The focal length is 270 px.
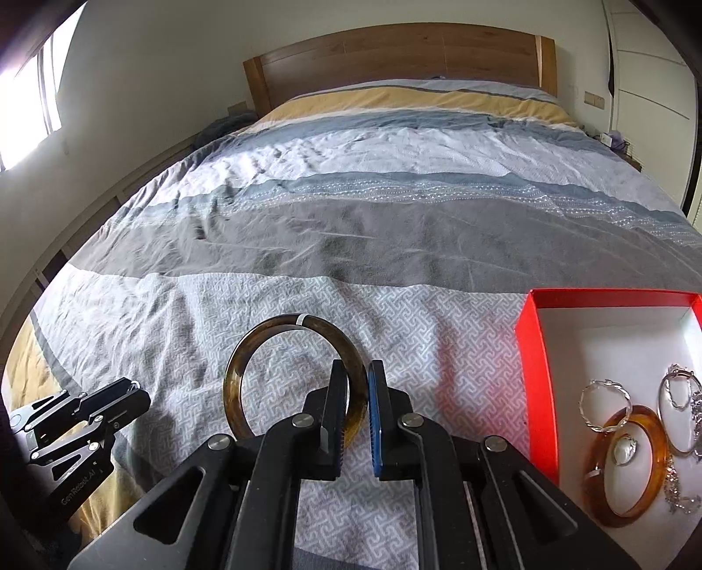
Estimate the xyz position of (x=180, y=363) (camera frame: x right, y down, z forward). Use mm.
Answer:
(-139, 51, 177)

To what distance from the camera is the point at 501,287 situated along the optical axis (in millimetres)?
181

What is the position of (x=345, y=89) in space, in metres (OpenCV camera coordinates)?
(-0.057, -0.974, 0.982)

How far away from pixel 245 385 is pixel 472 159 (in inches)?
17.89

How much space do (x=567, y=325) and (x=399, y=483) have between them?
0.140m

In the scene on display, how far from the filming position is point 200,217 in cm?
38.1

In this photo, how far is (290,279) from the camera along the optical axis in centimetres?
21.3

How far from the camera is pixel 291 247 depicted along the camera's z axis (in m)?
0.252

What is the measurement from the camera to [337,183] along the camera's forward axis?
1.209 ft

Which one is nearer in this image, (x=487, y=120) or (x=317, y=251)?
(x=317, y=251)

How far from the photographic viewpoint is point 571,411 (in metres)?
0.109

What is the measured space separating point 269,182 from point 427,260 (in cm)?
34.7

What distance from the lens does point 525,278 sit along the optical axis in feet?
0.601

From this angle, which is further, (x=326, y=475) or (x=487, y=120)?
(x=487, y=120)

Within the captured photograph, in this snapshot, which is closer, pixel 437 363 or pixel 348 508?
pixel 348 508

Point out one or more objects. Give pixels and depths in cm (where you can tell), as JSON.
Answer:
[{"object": "amber bangle", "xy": [657, 473]}, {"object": "dark brown bangle", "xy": [241, 362]}, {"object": "red box", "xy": [537, 394], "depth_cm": 10.6}]

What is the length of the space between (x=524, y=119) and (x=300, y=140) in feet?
2.747

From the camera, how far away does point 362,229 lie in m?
0.263
